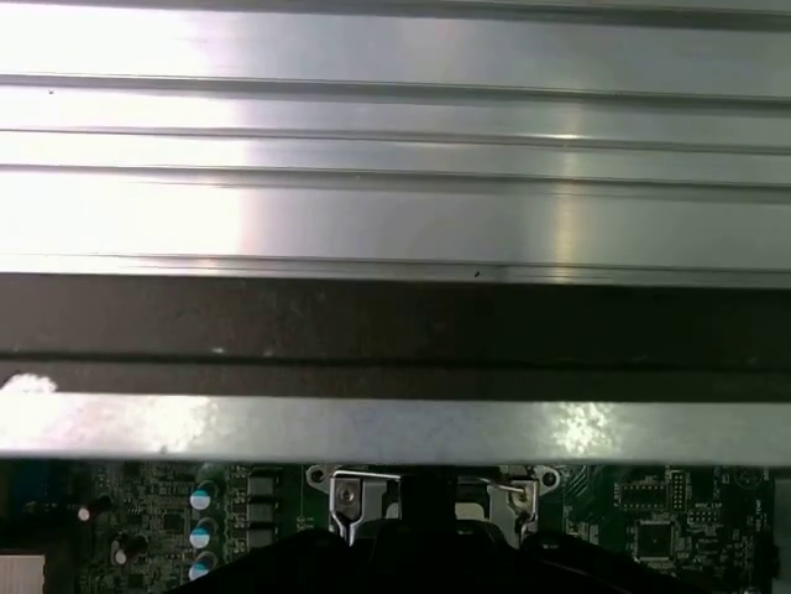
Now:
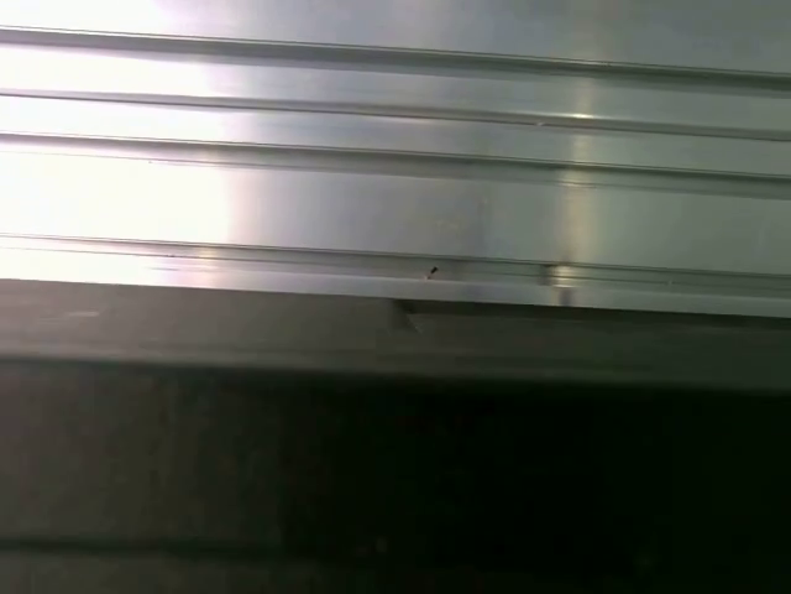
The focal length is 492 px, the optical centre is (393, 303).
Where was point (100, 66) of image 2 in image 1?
[184, 106]
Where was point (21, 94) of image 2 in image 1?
[118, 133]
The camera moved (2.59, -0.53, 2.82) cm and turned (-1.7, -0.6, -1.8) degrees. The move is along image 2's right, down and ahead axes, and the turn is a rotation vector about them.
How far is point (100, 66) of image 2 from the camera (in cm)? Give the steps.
Same point in image 1: (184, 106)
Lens distortion: small
Without the rotation = (184, 106) rotated by (1.7, 0.6, 1.8) degrees = (194, 83)
Disparity in x = 194 - 100 = 94 px
Pixels from centre = 194 - 393 = -199 px
Depth = (focal length · move right - pixels from centre · move ahead) / disparity = (492 · 2.59 - (-199) · 2.82) / 94 = (1274.28 - (-561.18)) / 94 = 1835.46 / 94 = 19.5 cm
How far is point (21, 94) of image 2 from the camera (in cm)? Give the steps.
Same point in image 1: (118, 133)
Lens distortion: small
Without the rotation = (118, 133) rotated by (1.7, 0.6, 1.8) degrees = (127, 109)
Disparity in x = 127 - 21 = 106 px
Pixels from centre = 127 - 393 = -266 px
Depth = (focal length · move right - pixels from centre · move ahead) / disparity = (492 · 2.59 - (-266) · 2.82) / 106 = (1274.28 - (-750.12)) / 106 = 2024.4 / 106 = 19.1 cm
